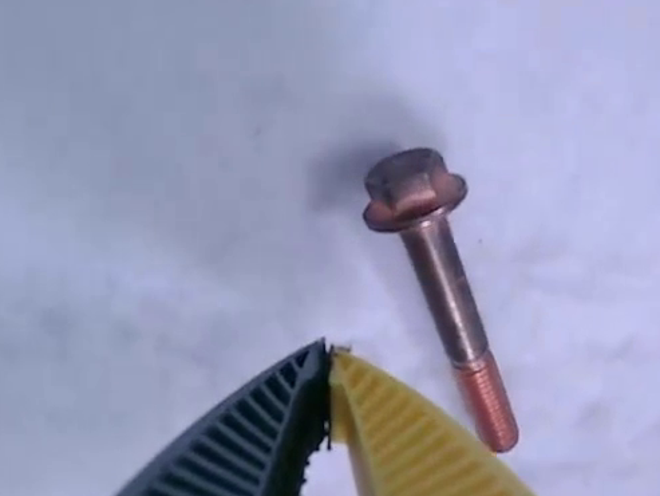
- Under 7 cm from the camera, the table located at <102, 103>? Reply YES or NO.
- NO
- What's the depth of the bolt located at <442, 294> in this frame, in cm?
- Roughly 12.8 cm from the viewpoint.
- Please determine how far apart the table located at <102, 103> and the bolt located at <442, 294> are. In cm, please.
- Somewhere around 7.8 cm.
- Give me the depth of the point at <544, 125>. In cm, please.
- It's 12.5 cm away.
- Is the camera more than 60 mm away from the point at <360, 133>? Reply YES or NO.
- YES
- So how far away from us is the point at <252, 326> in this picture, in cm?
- The depth is 13.7 cm.
